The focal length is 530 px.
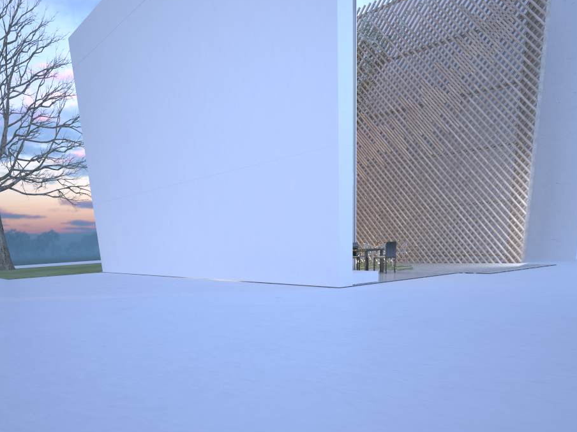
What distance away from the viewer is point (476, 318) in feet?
11.1

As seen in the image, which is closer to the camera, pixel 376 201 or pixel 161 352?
pixel 161 352

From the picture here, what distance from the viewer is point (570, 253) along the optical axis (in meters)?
8.77

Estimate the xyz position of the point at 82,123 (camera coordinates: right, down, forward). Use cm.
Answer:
(-412, -172, 1181)

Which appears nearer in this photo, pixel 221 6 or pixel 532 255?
pixel 221 6

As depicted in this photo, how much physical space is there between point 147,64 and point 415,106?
4.25 m

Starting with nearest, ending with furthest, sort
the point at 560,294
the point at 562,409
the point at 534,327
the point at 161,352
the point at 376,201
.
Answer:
the point at 562,409, the point at 161,352, the point at 534,327, the point at 560,294, the point at 376,201

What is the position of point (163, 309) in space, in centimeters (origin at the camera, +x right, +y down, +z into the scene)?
(-108, 77, 456)

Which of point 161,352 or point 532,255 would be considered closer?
point 161,352

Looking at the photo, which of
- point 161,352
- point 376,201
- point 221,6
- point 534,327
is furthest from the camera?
point 376,201

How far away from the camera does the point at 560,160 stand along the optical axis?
9.09 metres

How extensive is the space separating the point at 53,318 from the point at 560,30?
332 inches

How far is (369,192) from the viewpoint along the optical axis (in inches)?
412

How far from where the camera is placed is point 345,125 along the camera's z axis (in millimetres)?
5881

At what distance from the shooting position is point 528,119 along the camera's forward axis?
28.0 feet

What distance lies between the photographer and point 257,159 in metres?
6.94

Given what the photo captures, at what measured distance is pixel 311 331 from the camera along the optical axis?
10.4ft

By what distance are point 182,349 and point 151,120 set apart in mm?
6946

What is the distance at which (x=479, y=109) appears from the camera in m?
9.02

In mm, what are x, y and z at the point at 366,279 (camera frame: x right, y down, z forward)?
(876, 684, 6095)

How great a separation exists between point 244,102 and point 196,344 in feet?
15.2

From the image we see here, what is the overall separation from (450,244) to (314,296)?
4.86 meters

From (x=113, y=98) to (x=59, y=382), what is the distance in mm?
8848
